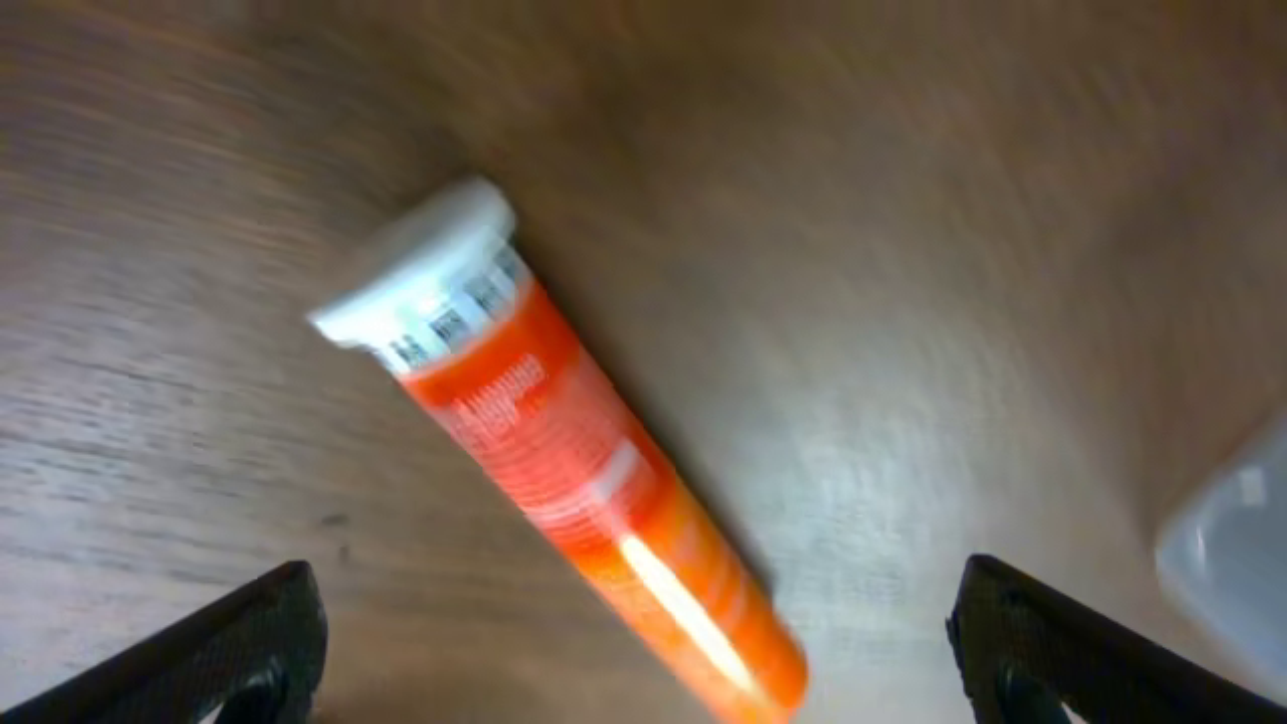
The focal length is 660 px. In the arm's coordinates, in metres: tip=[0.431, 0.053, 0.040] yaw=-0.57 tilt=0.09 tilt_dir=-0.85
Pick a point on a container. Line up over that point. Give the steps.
Container: pixel (445, 308)
Spot straight below the gripper: (630, 486)
Offset right in the picture ≈ -0.027 m
Offset up in the picture ≈ 0.037 m
Picture right, in the arm's axes = (cos(yaw), sin(yaw)) = (cos(-0.57), sin(-0.57)) = (0.842, -0.540)
Picture up, in the arm's axes = (-sin(yaw), cos(yaw)) = (0.540, 0.842)
Move = offset right × picture right + offset up × picture up = -0.027 × (0.842, -0.540) + 0.037 × (0.540, 0.842) = (-0.003, 0.046) m
Target = tip + move = (0.431, 0.053) + (-0.003, 0.046) = (0.428, 0.099) m
Distance to move = √((-0.003)² + 0.046²) = 0.046 m
Lined up to begin with (within 0.02 m)? 0.046 ≥ 0.02, so no
